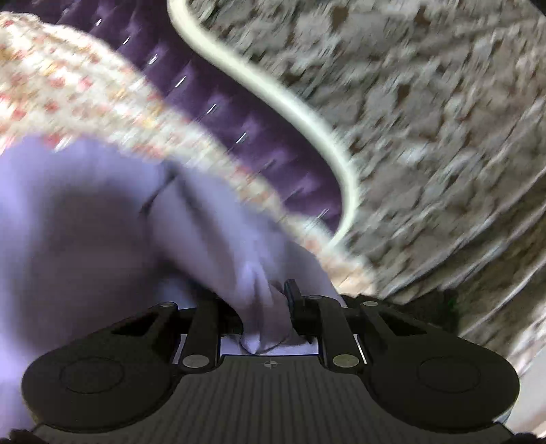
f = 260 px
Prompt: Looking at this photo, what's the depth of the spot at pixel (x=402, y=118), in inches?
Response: 20.0 inches.

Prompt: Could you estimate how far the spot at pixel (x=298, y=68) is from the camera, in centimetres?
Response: 46.5 centimetres.

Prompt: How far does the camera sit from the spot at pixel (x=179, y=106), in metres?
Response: 0.468 metres.

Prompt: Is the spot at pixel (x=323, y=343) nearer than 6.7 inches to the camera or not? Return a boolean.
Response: True

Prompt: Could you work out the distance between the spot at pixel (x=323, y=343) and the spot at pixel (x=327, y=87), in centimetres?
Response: 59.3 centimetres.

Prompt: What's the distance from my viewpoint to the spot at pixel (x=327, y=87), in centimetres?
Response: 52.1 centimetres.

